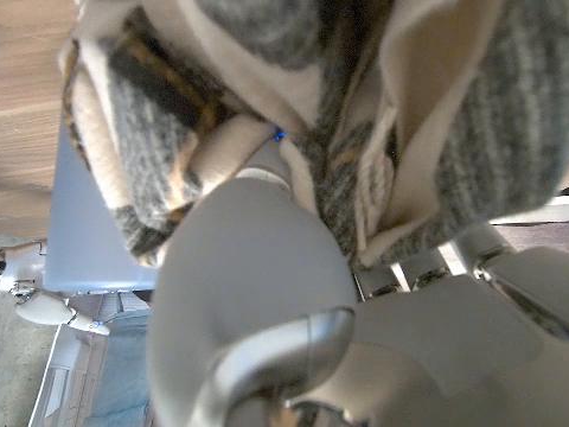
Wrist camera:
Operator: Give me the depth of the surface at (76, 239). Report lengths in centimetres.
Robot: 18.6 centimetres
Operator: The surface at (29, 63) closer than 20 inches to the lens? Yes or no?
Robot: Yes
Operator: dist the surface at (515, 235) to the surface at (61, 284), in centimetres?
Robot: 78.4 centimetres
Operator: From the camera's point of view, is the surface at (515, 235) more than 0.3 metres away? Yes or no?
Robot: Yes
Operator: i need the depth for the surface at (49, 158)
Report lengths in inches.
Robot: 16.0 inches
